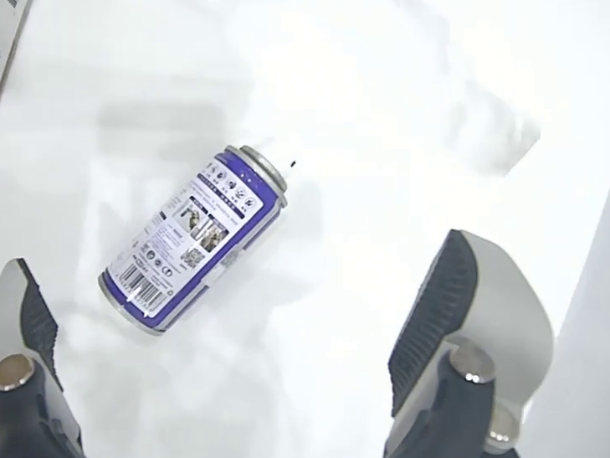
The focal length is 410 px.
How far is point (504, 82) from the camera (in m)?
0.242
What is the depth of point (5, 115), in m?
0.218
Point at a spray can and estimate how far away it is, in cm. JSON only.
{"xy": [195, 239], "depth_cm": 18.6}
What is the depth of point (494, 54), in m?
0.240
